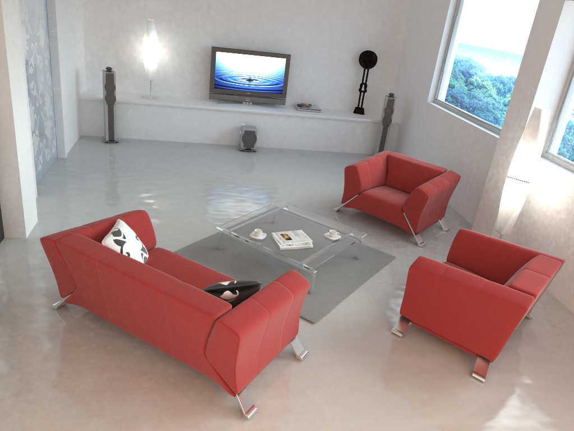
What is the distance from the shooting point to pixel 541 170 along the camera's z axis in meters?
5.38

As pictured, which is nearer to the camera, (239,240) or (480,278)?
(480,278)

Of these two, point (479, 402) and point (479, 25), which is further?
point (479, 25)

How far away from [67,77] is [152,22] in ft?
5.49

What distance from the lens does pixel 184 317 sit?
121 inches

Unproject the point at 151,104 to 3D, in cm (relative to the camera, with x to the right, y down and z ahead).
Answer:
(-222, -183, 816)

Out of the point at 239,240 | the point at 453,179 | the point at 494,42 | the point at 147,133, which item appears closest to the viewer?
the point at 239,240

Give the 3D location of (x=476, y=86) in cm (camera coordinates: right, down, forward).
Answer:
(263, -179, 690)

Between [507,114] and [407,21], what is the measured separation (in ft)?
13.0

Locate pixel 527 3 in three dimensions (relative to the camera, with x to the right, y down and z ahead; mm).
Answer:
(2857, -2511, 5900)

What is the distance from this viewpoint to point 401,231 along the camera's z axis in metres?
6.18

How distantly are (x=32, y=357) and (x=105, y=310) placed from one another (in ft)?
1.86

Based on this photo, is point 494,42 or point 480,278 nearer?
point 480,278

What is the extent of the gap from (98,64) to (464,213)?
249 inches

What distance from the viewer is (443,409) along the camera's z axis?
11.4 ft

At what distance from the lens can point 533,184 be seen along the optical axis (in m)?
5.50

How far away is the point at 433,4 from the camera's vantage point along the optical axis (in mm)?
7946

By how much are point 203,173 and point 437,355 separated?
4419mm

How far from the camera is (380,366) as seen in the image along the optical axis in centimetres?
382

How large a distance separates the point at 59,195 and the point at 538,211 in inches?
217

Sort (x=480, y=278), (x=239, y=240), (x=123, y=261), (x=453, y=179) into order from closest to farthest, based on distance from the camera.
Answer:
(x=123, y=261), (x=480, y=278), (x=239, y=240), (x=453, y=179)

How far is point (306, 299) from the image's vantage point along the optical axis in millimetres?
4519

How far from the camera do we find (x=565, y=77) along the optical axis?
17.1ft
